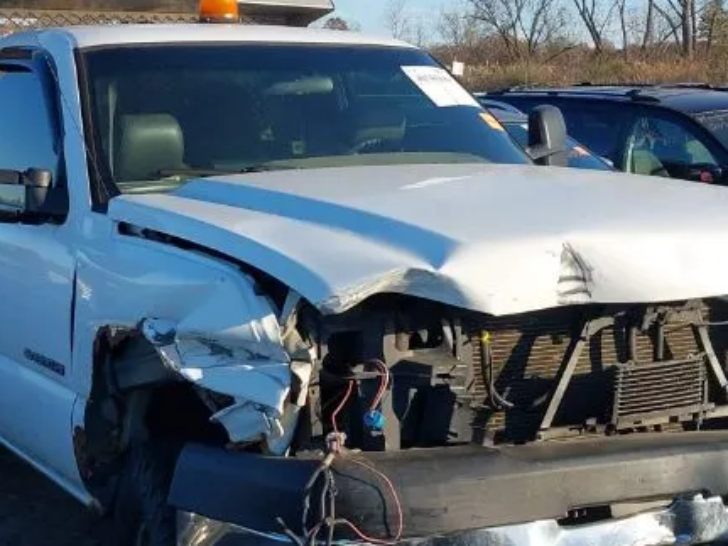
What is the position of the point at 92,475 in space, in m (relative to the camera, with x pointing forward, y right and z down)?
(3.96, -0.86, 0.64)

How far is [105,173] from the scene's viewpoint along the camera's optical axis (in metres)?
4.07

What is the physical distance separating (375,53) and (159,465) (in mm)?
2210

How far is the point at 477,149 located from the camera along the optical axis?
15.6 feet

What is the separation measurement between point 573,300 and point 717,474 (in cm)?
57

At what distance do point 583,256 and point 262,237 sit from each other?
0.77 metres

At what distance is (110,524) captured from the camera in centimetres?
541

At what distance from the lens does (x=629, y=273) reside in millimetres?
3075

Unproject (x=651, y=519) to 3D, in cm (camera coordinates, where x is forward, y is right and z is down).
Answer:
(306, 68, 59)

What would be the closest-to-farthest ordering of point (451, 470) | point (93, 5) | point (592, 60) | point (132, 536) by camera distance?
point (451, 470) → point (132, 536) → point (93, 5) → point (592, 60)

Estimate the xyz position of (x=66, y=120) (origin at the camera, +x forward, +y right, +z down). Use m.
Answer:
(4.28, -1.00, -0.51)

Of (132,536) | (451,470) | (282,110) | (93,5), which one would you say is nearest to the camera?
(451,470)

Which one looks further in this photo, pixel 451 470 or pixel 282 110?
pixel 282 110

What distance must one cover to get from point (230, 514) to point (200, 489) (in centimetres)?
11

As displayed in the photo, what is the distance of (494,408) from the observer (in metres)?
3.15

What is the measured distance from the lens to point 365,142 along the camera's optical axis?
15.2ft

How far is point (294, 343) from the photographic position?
289cm

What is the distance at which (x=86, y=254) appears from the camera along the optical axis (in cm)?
390

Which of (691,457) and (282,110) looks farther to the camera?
(282,110)

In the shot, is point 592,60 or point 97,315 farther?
point 592,60

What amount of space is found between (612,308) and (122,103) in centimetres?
191

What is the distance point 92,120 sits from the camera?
13.9 feet

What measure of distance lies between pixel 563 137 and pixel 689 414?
2.28 meters
